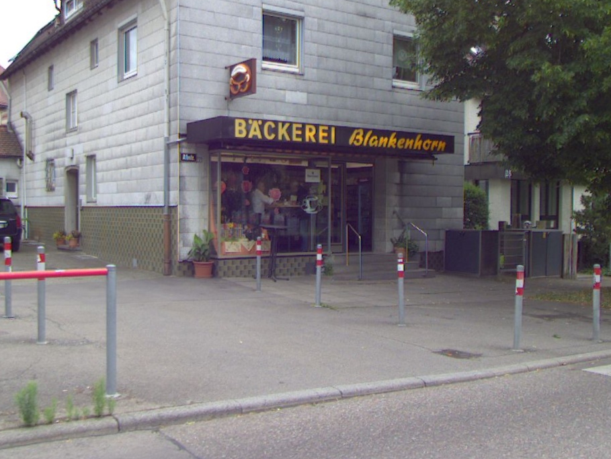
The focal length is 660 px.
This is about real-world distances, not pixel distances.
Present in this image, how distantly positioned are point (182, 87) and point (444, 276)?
22.7 feet

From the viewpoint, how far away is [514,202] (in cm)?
2514

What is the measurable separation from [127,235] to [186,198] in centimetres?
258

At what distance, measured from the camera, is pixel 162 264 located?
45.0ft

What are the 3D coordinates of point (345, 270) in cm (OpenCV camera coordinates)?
(85, 88, 1492)

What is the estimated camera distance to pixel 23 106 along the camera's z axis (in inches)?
838

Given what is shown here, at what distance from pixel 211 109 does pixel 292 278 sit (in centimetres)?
384

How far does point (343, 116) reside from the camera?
53.0 feet

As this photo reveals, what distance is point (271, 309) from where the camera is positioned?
9.65 m

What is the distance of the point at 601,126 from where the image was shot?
11.0 m

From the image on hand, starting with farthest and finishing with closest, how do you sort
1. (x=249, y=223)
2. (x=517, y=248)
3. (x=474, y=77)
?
(x=517, y=248)
(x=249, y=223)
(x=474, y=77)

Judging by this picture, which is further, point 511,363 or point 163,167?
point 163,167

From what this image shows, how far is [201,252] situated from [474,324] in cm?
610

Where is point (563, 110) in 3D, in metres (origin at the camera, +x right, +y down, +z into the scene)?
(4.05, -1.83, 11.12)

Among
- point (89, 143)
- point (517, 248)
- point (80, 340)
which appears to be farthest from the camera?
point (517, 248)

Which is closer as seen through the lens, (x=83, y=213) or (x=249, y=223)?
(x=249, y=223)

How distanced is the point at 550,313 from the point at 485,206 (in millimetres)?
13818

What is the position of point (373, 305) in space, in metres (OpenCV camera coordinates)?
(1.02, 1.14, 10.51)

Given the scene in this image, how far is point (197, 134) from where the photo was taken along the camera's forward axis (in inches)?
532

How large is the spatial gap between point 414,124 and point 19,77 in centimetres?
1403

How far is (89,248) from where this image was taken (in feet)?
56.3

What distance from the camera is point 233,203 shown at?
14801mm

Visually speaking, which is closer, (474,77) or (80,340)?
(80,340)
